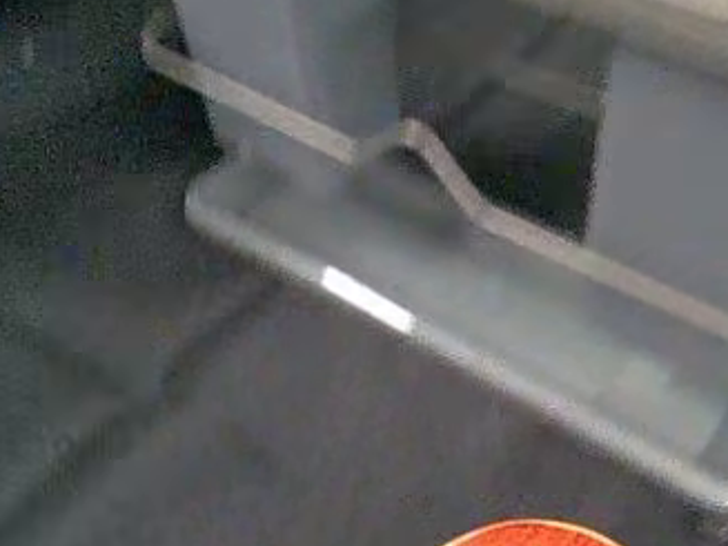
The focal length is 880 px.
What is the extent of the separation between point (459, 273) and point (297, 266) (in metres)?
0.059

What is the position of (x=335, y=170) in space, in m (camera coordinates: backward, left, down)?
(-0.297, 0.009, -0.034)

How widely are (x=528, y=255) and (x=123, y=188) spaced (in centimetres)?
17.3

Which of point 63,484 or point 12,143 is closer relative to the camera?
point 63,484

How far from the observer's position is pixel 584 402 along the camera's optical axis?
279mm

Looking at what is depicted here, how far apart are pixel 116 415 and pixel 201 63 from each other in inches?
4.75

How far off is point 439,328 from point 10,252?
0.178 m

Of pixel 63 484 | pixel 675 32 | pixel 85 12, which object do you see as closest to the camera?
pixel 675 32

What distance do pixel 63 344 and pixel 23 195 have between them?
0.290 feet

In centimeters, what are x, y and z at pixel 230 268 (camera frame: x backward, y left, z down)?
(-34.5, 5.0, -0.1)

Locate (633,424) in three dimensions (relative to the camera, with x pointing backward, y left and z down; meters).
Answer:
(-0.271, -0.086, 0.048)

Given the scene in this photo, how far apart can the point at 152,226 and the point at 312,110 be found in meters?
0.113

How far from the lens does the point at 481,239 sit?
332 mm

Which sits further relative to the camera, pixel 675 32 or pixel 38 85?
pixel 38 85

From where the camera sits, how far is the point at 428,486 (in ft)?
0.894

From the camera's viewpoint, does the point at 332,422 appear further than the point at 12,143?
No

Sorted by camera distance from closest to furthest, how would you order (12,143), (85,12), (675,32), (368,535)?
1. (675,32)
2. (368,535)
3. (12,143)
4. (85,12)

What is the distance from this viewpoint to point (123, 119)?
1.361 feet

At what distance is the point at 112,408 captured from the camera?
0.305 meters

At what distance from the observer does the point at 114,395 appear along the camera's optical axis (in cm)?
30.9

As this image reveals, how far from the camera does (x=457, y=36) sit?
17.72 inches

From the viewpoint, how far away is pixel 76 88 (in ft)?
1.423

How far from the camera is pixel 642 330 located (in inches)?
9.46
